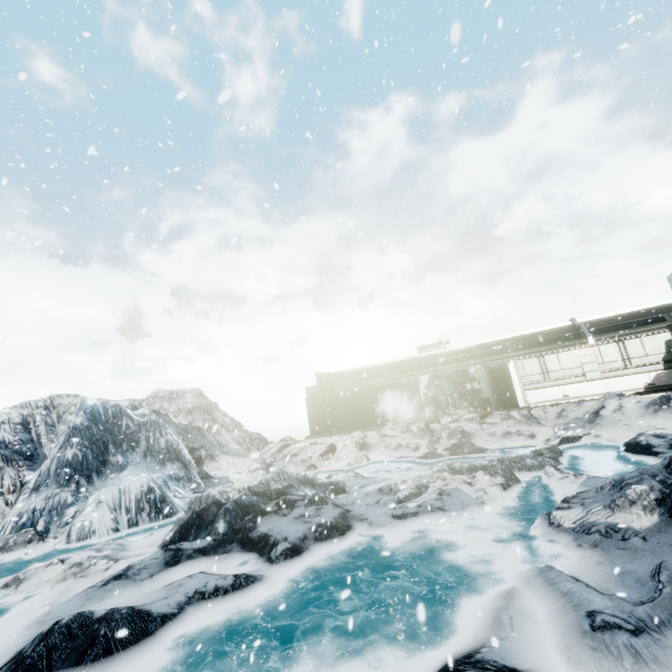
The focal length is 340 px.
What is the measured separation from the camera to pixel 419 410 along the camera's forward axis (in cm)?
2109

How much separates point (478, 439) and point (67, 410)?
21.7m

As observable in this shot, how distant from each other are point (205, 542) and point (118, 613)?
9.68 feet

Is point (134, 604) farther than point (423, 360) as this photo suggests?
No

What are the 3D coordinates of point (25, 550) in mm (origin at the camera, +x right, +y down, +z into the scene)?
(-9206, 6371, 9969)

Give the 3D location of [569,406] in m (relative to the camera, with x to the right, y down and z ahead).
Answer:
(11.23, 3.41, 16.16)

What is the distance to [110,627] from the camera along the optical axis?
450cm

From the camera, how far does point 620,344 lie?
1716 cm

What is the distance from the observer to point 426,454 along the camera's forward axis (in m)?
14.2

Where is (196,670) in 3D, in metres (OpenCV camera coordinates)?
(-1.75, 4.21, 4.23)

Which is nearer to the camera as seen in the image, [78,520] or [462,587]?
[462,587]

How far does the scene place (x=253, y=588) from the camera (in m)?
5.51

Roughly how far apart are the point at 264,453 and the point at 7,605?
14.4 metres

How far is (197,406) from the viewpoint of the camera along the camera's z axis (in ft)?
72.3

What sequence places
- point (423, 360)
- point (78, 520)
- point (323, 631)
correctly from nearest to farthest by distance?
1. point (323, 631)
2. point (78, 520)
3. point (423, 360)

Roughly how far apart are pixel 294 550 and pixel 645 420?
46.1 ft

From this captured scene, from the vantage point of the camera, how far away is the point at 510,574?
484cm

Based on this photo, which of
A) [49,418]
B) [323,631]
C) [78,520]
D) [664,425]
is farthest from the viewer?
[49,418]

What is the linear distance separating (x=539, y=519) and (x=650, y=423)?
9.89m

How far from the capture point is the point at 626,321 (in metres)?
18.1

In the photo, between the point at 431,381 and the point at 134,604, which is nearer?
the point at 134,604

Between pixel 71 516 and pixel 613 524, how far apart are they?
15.3 meters

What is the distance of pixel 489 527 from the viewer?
662cm
